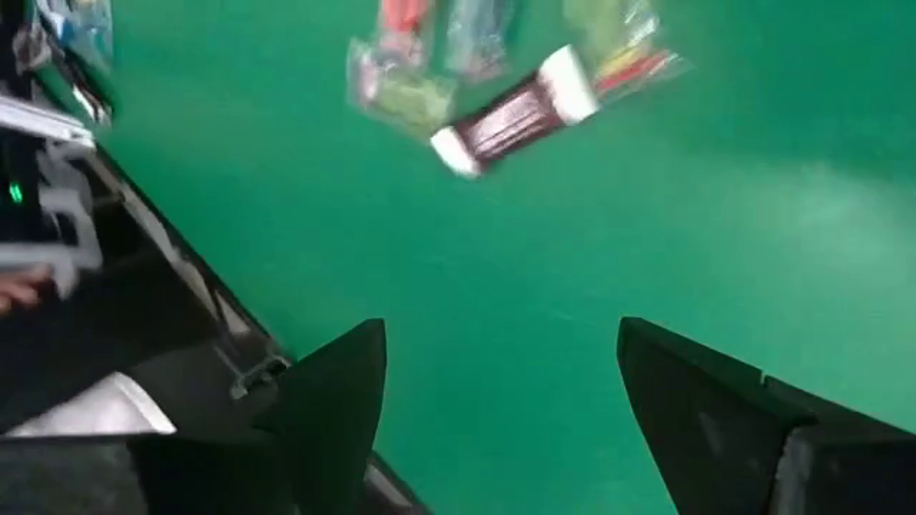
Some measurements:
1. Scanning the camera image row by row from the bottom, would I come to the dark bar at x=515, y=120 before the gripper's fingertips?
No
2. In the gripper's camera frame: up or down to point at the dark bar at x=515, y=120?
Up
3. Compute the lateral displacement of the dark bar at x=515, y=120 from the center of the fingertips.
1.4 cm to the right
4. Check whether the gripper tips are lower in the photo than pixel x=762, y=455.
No
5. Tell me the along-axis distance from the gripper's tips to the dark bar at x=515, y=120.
14.9 cm
